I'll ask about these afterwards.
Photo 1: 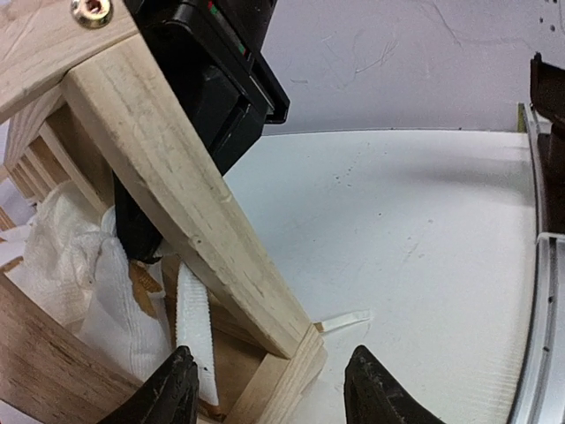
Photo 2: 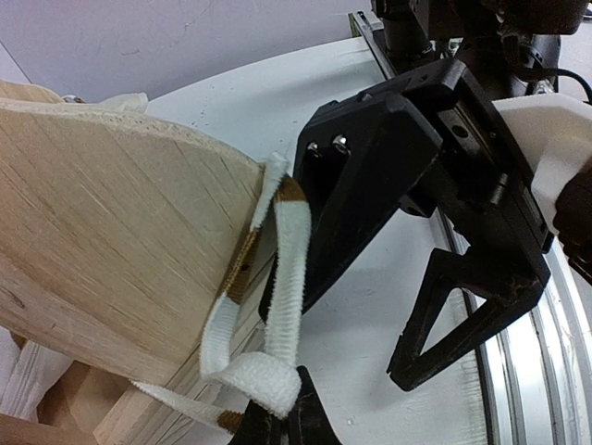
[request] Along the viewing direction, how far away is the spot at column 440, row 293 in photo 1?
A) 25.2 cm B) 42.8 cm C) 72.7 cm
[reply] A) 25.2 cm
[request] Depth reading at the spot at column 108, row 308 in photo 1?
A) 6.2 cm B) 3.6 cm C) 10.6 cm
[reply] C) 10.6 cm
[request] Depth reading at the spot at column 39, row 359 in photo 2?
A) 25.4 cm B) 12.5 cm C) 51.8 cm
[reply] B) 12.5 cm
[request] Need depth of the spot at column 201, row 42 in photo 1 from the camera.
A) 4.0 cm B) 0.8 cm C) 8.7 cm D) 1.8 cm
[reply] C) 8.7 cm
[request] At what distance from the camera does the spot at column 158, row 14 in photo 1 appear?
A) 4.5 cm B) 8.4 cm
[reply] B) 8.4 cm
